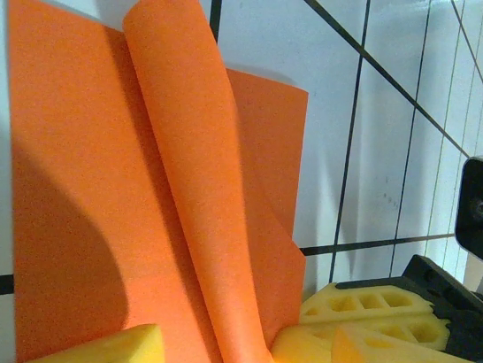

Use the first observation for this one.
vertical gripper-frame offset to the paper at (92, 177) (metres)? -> Moving 0.045 m up aligns it.
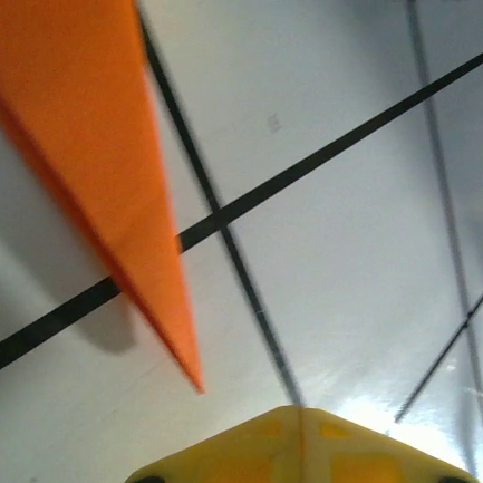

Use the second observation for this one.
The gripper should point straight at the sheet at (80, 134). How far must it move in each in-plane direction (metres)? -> Move 0.037 m left and 0.060 m up to align with the sheet at (80, 134).
